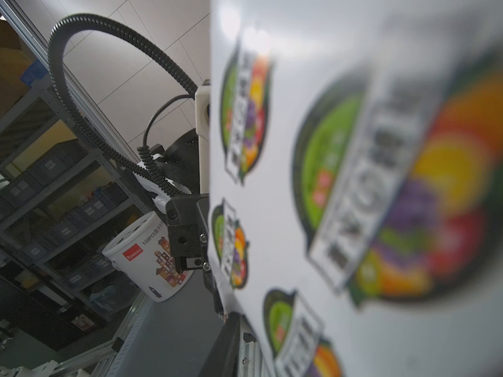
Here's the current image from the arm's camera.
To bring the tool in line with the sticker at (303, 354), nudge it right.
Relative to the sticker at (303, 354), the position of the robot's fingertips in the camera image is higher.
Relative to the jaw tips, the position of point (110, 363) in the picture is lower.
